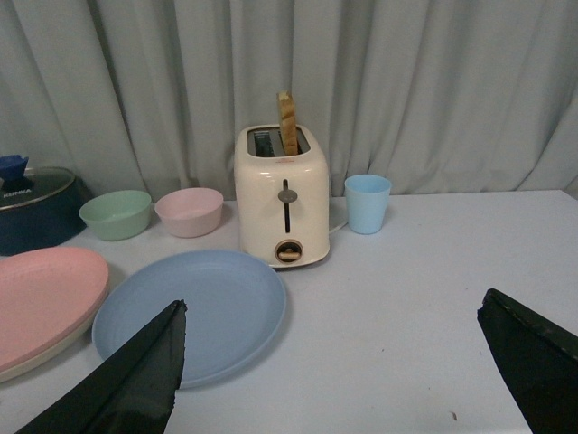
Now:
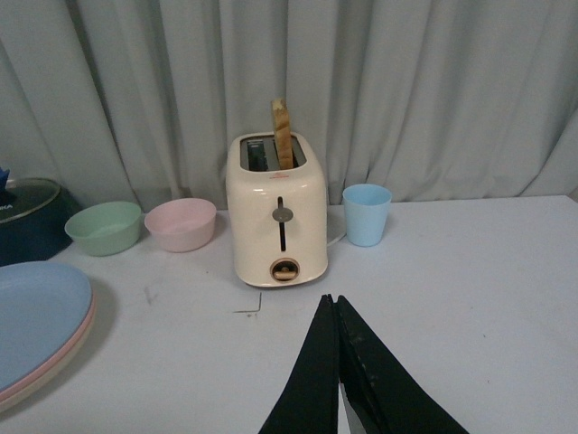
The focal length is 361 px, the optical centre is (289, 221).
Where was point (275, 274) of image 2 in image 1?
[279, 255]
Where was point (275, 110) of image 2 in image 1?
[281, 101]
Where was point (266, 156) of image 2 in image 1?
[272, 146]
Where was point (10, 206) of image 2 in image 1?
[29, 191]
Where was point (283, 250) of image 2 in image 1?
[287, 232]
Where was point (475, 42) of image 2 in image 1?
[471, 40]
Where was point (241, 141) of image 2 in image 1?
[248, 132]
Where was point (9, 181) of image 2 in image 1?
[27, 169]
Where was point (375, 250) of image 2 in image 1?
[375, 238]
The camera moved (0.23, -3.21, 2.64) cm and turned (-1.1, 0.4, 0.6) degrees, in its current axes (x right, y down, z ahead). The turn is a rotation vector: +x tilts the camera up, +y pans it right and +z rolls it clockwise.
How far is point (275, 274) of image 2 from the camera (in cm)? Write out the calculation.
Same point in image 1: (279, 255)
Lens distortion: small
Without the rotation = (279, 255) rotated by (1.1, -0.4, -0.6) degrees = (277, 248)
Parallax in y = 248 - 274 = -26 px
Pixels from centre = 248 - 221 = 27 px
Depth = (focal length * move down - pixels from centre * move ahead) / parallax = (361 * (-3.21) - 27 * 2.64) / (-26) = (-1158.81 - 71.28) / (-26) = -1230.09 / (-26) = 47.3 cm
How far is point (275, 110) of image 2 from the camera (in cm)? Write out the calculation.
Same point in image 1: (281, 101)
Lens distortion: small
Without the rotation = (281, 101) rotated by (1.1, -0.4, -0.6) degrees = (277, 93)
Parallax in y = 93 - 110 = -17 px
Pixels from centre = 93 - 221 = -128 px
Depth = (focal length * move down - pixels from centre * move ahead) / parallax = (361 * (-3.21) - (-128) * 2.64) / (-17) = (-1158.81 - (-337.92)) / (-17) = -820.89 / (-17) = 48.3 cm
